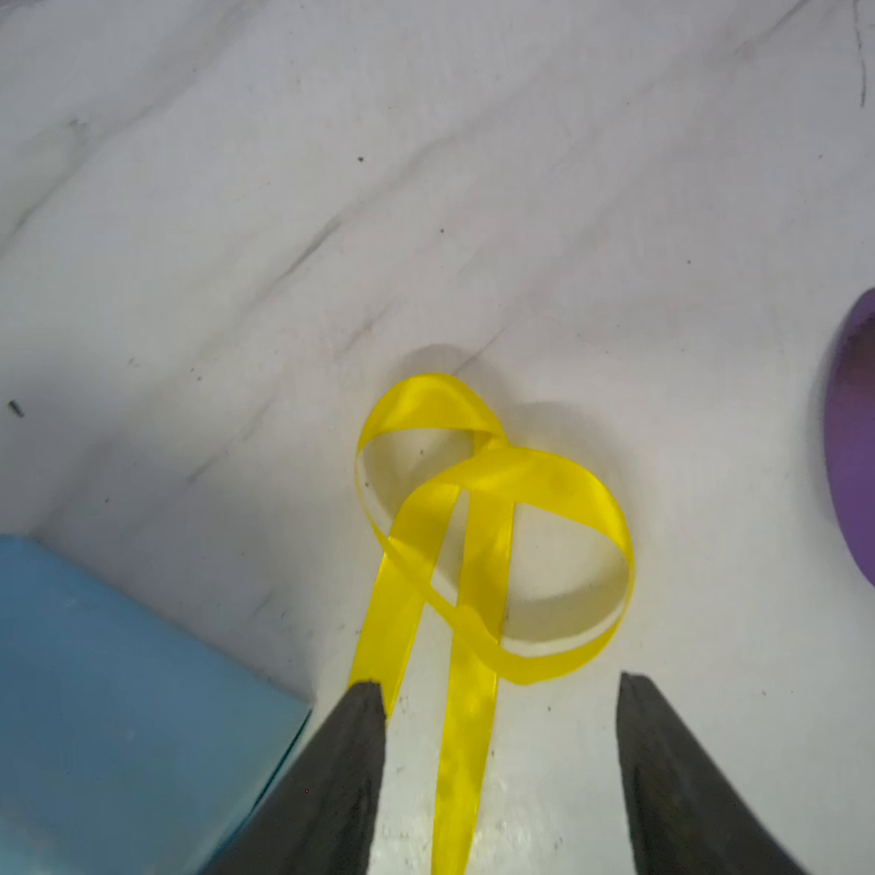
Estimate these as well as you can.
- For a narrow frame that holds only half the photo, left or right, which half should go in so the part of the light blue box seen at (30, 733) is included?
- left
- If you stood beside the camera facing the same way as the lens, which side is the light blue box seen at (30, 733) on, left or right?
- left
